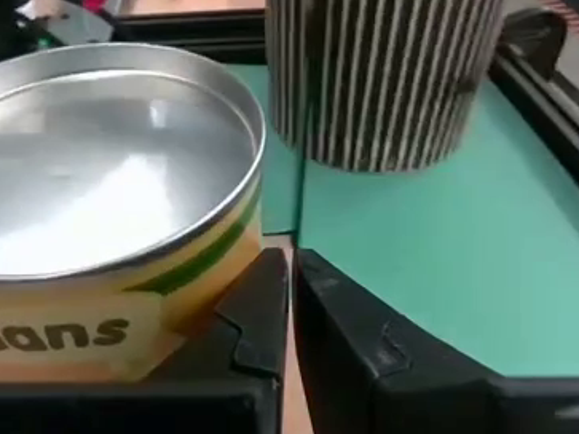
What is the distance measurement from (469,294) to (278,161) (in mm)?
129

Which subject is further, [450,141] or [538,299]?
[450,141]

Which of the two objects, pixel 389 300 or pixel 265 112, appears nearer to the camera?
pixel 389 300

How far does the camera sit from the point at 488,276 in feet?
0.836

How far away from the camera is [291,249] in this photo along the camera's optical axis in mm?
263

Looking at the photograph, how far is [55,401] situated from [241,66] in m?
0.367

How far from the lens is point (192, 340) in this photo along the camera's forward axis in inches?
2.69

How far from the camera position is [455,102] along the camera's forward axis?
0.275 metres

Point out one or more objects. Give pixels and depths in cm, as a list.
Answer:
- potted plant (396,23): 23.1 cm

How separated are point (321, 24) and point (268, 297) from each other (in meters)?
0.193

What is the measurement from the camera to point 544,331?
9.22 inches

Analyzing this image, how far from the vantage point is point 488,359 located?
0.224 m

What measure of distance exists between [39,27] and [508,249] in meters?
0.339

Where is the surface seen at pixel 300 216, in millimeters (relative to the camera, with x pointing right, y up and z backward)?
(5, 1, -275)

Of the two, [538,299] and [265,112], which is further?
[265,112]

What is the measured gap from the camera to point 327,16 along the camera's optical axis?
239 millimetres

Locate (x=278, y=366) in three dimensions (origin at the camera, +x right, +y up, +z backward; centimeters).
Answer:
(-0.2, -1.8, -6.5)

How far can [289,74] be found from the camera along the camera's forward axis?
28.0cm
